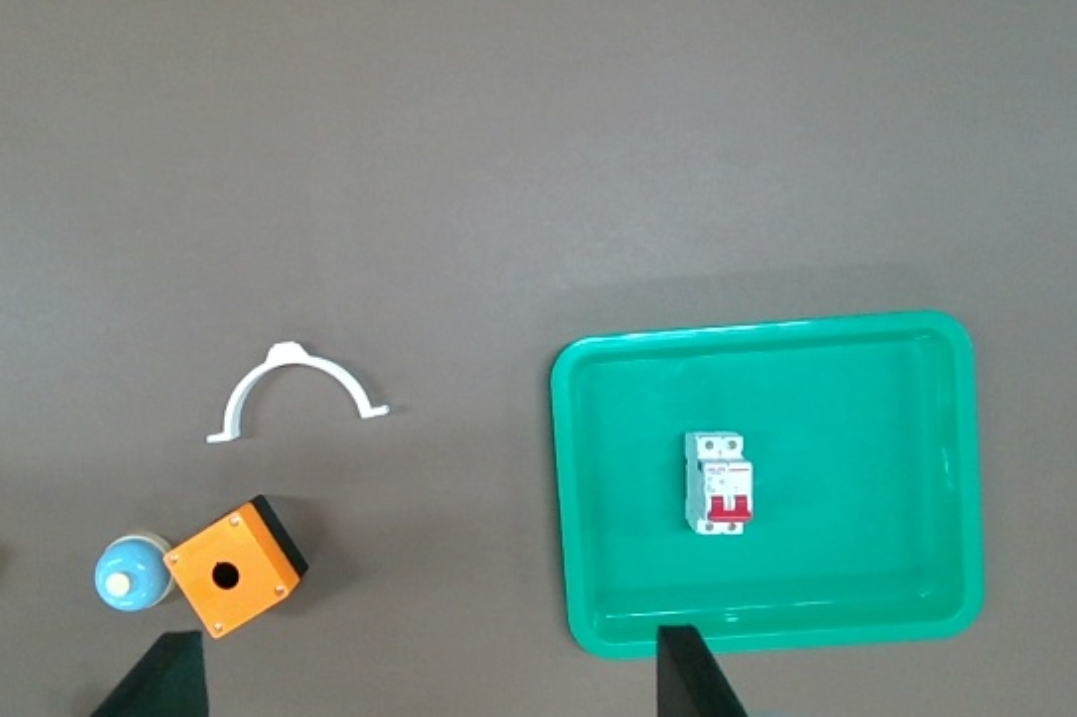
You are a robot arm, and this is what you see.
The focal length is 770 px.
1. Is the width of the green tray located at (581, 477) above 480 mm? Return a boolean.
false
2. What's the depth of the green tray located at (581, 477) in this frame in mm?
approx. 627 mm
